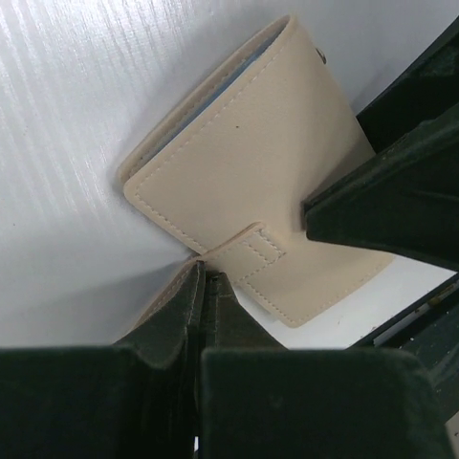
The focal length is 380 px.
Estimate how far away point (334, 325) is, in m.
0.205
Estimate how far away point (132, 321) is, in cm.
14.4
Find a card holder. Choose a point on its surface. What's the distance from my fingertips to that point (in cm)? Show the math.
Where the fingertips would meet: at (213, 281), depth ≈ 14.9 cm
Card holder: at (268, 131), depth ≈ 11.6 cm
Ahead = object depth - fingertip depth = 11.6 - 14.9 = -3.3 cm
Right of the fingertips ≈ 1.8 cm
Down from the fingertips ≈ -5.0 cm
Straight-line distance = √(ahead² + right² + down²) = √((-3.3)² + 1.8² + (-5.0)²) = 6.3 cm
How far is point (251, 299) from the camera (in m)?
0.166
